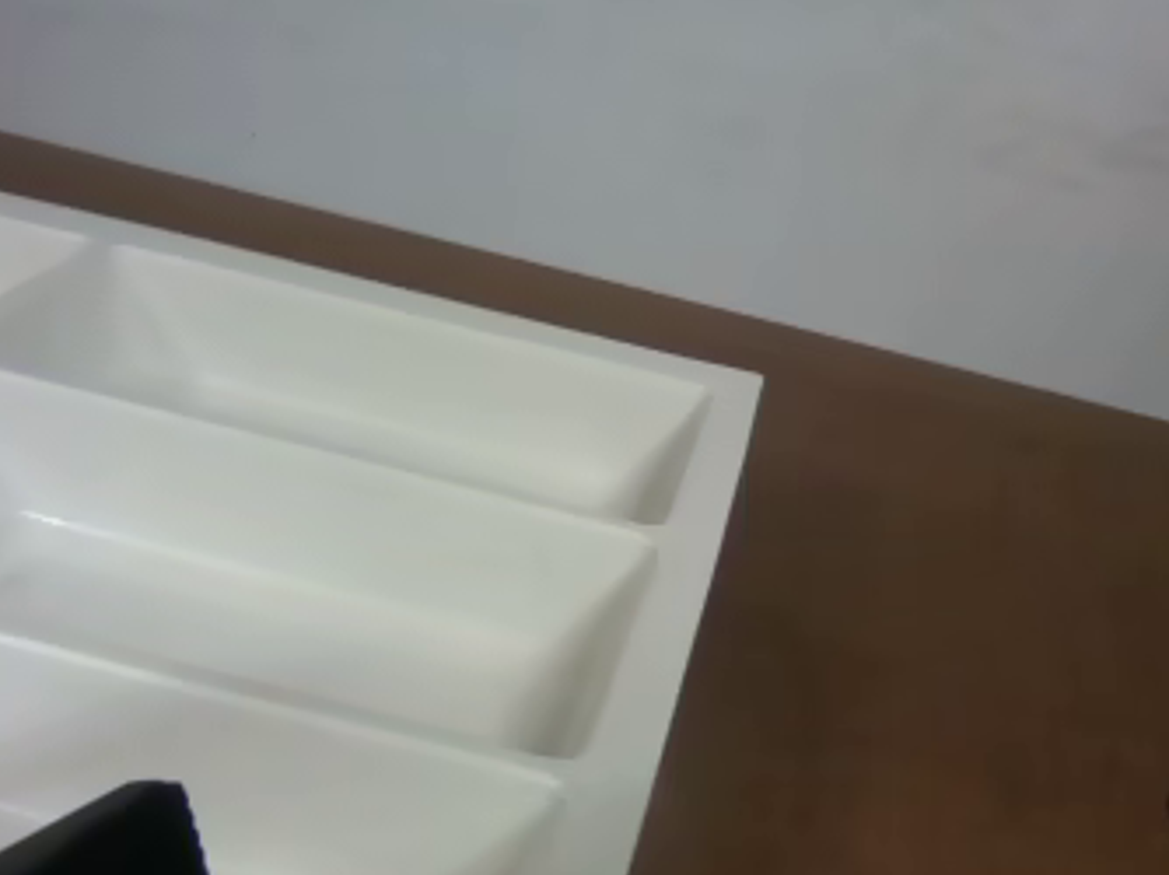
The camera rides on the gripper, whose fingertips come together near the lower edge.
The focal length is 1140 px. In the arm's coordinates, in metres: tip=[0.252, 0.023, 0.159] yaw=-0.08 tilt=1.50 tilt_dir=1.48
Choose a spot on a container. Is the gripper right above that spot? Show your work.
Container: pixel (257, 502)
Going straight down, the gripper lands: below the picture
Gap right in the picture ≈ -0.124 m
Gap up in the picture ≈ 0.232 m
Picture right, in the arm's axes = (cos(yaw), sin(yaw)) = (cos(-0.08), sin(-0.08)) = (0.997, -0.080)
Picture up, in the arm's axes = (-sin(yaw), cos(yaw)) = (0.080, 0.997)
Move = gap right × picture right + gap up × picture up = -0.124 × (0.997, -0.080) + 0.232 × (0.080, 0.997) = (-0.105, 0.241) m
New position = tip + move = (0.252, 0.023) + (-0.105, 0.241) = (0.147, 0.264) m
Distance to move = √((-0.105)² + 0.241²) = 0.263 m
Lined up (within 0.02 m)? 0.263 ≥ 0.02, so no
